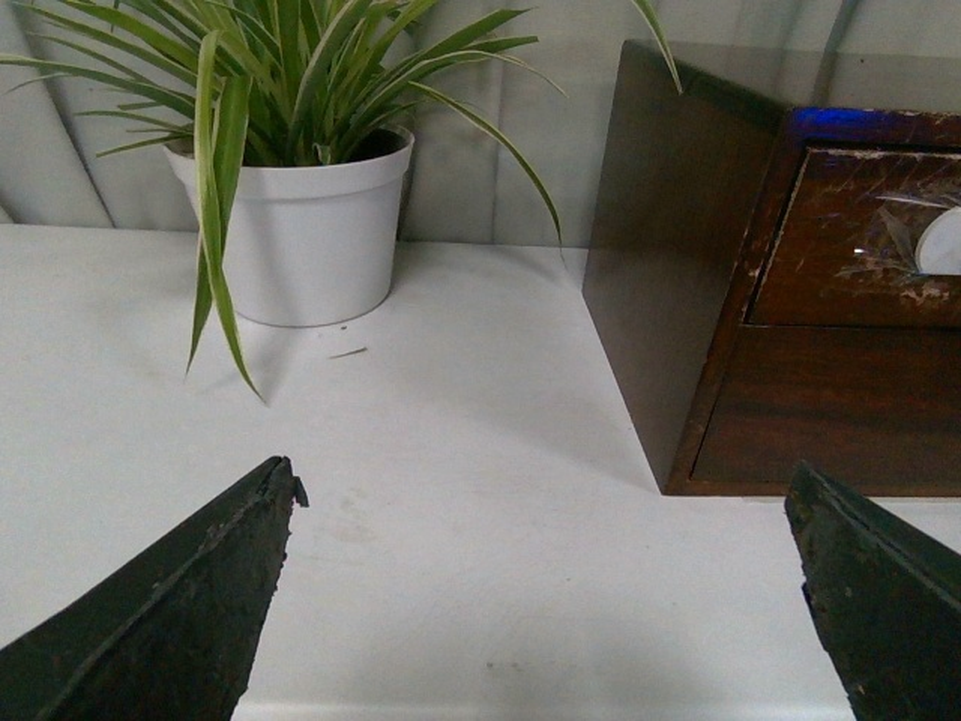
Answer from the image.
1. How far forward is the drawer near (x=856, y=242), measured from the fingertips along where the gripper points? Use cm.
16.3 cm.
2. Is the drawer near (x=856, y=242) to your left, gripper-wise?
No.
